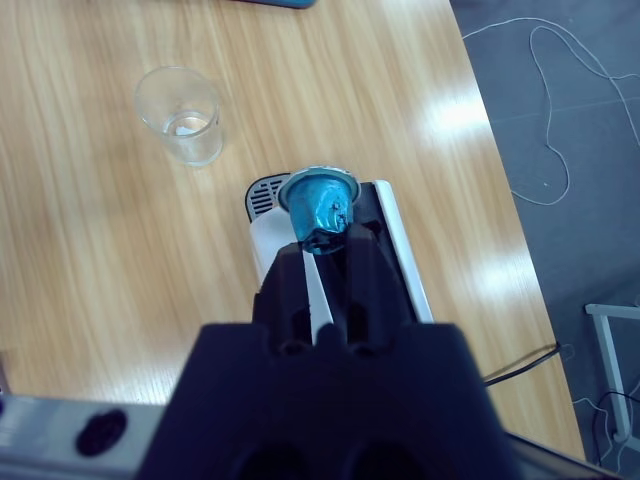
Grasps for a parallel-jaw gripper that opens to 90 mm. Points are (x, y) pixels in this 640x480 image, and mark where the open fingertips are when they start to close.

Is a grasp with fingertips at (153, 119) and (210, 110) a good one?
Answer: No

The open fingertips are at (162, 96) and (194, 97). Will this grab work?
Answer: No

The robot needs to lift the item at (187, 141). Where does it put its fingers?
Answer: [[130, 106], [224, 110]]

